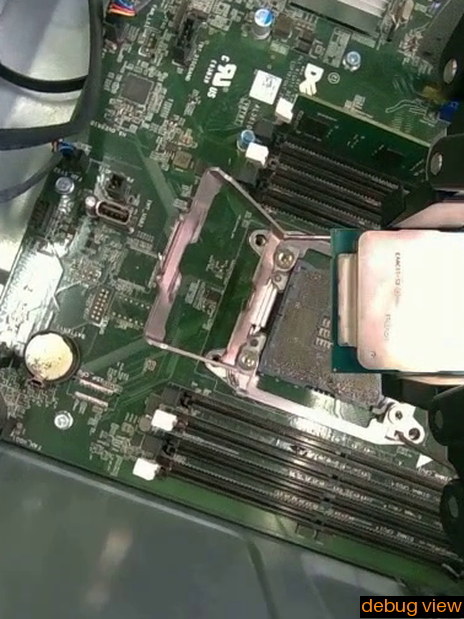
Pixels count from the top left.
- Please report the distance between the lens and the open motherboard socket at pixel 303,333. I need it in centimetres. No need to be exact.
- It's 21 cm away.
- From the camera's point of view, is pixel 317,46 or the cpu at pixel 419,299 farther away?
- pixel 317,46
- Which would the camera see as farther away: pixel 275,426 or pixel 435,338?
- Pixel 275,426 sits farther back.
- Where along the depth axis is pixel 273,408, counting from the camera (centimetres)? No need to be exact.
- Approximately 21 cm.
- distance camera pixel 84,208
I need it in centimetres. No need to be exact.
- The camera is 21 cm from pixel 84,208.
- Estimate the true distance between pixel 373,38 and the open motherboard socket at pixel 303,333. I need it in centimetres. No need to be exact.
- ~14 cm
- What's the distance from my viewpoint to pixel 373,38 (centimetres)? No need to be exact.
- Roughly 23 cm.
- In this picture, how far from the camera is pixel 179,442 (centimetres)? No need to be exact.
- Looks like 20 cm.
